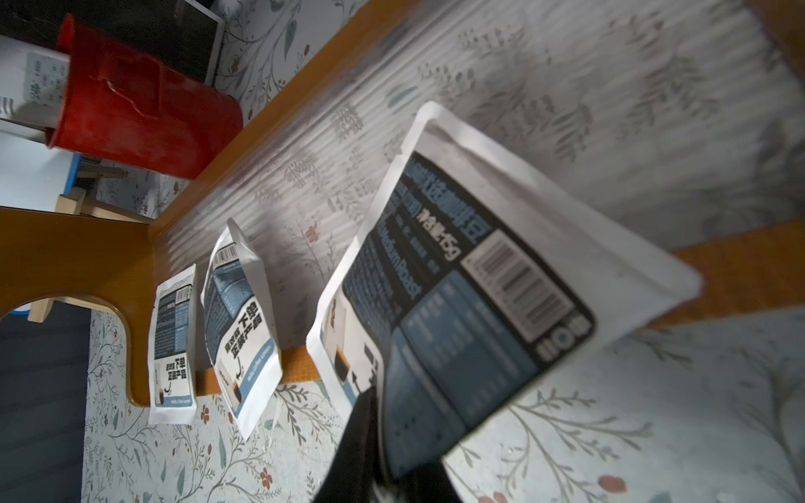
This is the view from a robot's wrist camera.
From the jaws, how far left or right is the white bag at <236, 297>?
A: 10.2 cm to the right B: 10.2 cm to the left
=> B
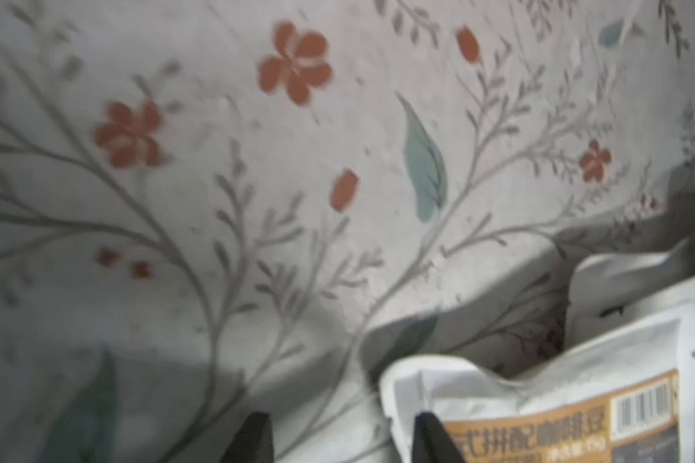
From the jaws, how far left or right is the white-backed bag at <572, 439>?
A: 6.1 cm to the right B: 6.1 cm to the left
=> A
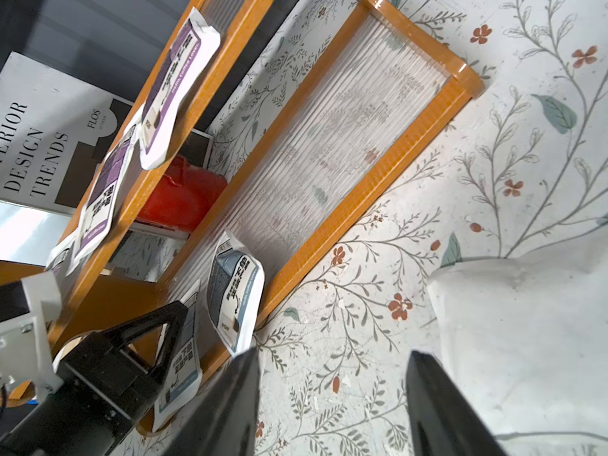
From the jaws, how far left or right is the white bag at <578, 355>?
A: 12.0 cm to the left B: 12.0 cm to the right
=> B
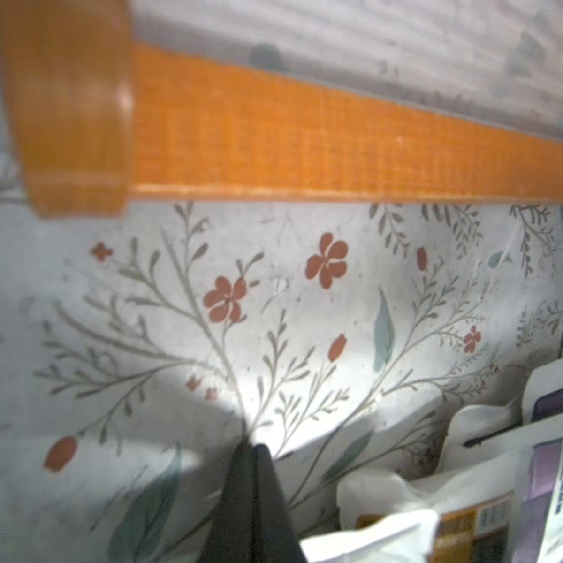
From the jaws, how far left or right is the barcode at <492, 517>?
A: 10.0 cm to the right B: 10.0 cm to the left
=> A
